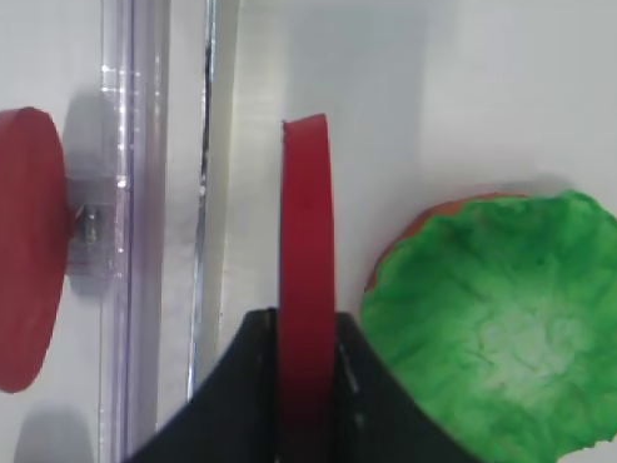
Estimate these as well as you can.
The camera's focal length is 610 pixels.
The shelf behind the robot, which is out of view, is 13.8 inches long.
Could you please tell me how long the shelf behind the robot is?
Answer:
13.8 inches
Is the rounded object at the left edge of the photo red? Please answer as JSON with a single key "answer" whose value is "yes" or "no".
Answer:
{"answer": "yes"}
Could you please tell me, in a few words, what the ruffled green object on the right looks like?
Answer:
A lettuce leaf
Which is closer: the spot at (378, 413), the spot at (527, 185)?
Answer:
spot at (378, 413)
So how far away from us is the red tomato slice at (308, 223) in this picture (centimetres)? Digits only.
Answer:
10.5
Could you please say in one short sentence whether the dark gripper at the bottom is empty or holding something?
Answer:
The gripper is holding a thin red object.
